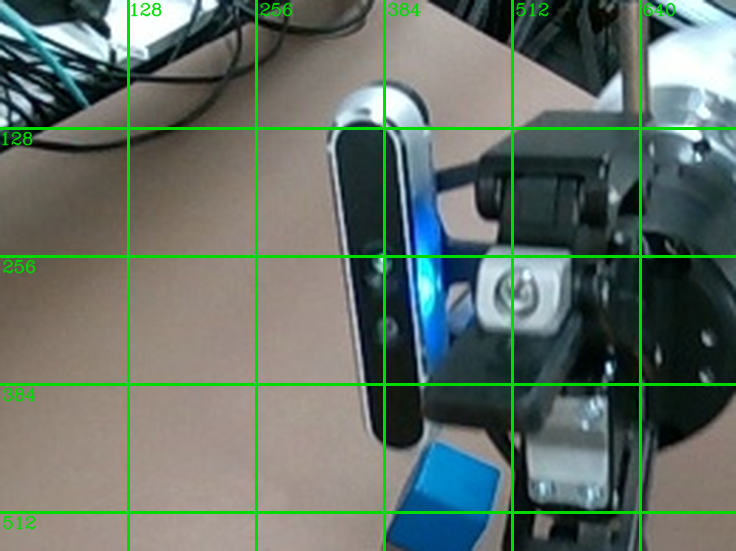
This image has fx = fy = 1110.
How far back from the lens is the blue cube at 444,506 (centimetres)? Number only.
67.0
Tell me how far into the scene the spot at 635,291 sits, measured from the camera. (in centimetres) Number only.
33.3
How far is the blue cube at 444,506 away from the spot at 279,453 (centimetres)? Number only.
11.5
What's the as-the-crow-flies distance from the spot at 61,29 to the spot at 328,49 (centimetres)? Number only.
28.6
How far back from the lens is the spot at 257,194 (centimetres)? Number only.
93.8
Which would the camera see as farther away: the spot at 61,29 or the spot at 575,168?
spot at 61,29
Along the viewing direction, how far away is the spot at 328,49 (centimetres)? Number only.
119.8
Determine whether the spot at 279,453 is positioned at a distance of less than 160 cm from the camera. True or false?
True.
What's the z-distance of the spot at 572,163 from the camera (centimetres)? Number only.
33.1
